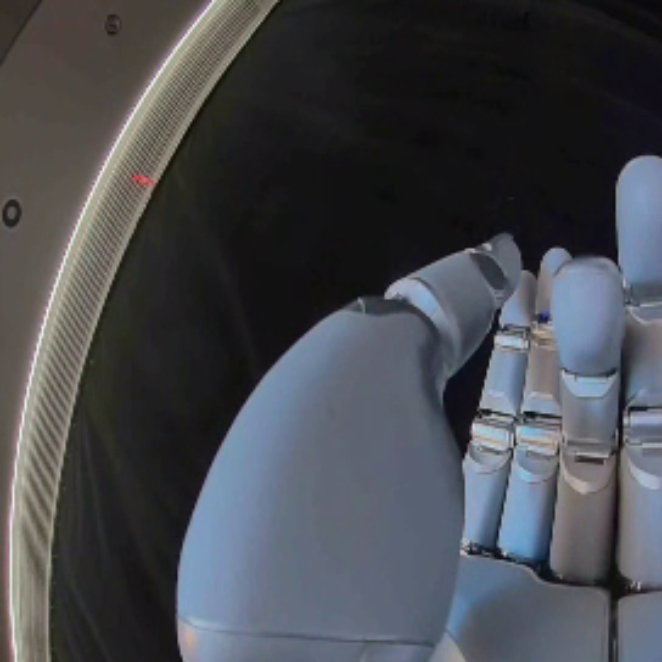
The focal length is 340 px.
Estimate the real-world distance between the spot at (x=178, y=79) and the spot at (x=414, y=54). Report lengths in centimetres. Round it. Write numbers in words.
ninety-nine centimetres
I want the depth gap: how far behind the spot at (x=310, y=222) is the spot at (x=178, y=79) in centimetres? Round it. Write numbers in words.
forty-four centimetres
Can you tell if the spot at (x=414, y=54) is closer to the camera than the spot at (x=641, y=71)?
no
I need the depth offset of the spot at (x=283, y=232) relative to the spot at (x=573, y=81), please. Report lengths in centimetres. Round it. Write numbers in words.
thirty centimetres
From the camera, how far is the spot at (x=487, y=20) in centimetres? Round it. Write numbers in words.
sixty-six centimetres
